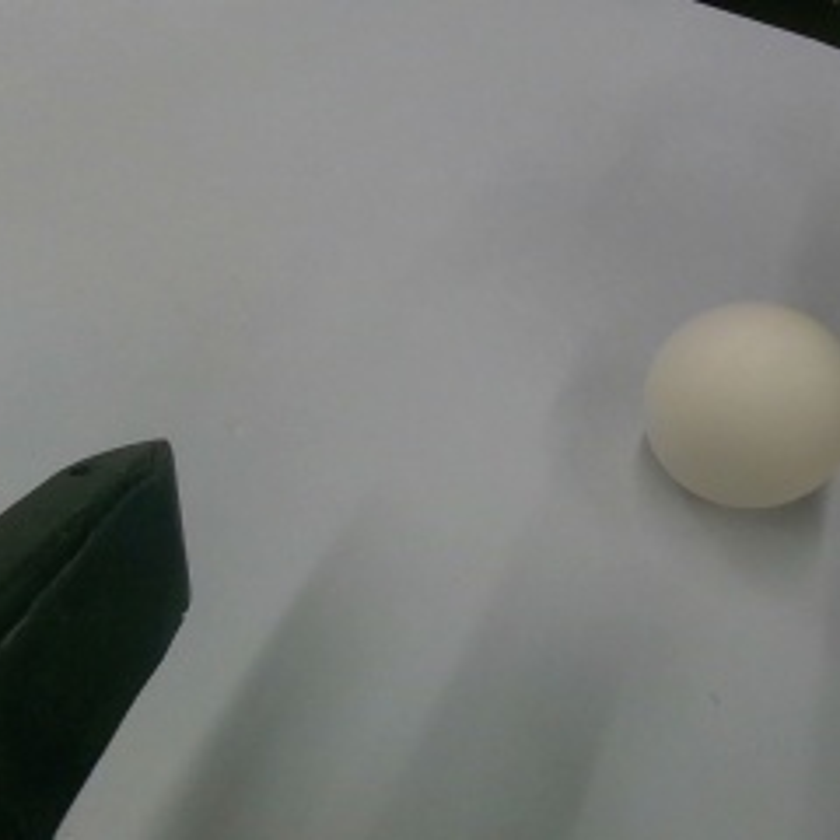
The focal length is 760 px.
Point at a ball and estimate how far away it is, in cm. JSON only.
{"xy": [750, 407], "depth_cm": 13.5}
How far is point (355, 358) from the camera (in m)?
0.17
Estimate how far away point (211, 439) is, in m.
0.15
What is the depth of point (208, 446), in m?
0.15
